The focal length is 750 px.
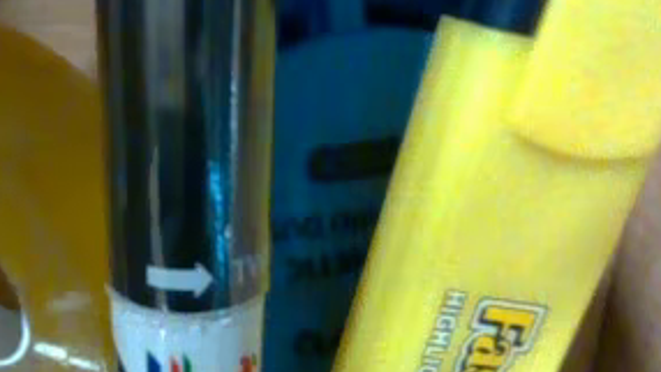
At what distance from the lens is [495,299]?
0.287 feet

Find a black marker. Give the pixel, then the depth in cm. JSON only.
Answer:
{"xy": [183, 195], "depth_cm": 6.3}

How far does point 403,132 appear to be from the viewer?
88mm

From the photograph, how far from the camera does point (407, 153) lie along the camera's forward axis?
8.3 centimetres

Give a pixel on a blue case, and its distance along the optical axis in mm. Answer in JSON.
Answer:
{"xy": [352, 149], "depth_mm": 88}

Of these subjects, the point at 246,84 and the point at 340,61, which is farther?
the point at 340,61

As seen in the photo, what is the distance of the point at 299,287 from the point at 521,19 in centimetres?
3.9

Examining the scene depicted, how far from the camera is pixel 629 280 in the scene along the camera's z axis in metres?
0.13

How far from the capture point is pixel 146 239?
64 mm

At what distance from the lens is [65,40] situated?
103 mm

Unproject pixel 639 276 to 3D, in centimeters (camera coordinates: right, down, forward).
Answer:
(4.9, 1.5, 13.2)

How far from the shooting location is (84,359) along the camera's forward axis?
0.271 feet

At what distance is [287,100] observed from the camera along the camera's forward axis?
8.4 centimetres

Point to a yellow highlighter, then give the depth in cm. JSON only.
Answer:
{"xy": [504, 287], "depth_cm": 8.7}

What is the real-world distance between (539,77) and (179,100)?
0.117 ft

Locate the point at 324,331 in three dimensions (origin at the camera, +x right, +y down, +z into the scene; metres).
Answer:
(-0.001, 0.019, 0.096)

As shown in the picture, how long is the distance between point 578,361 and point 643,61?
0.262 ft

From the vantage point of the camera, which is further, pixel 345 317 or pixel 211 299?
pixel 345 317
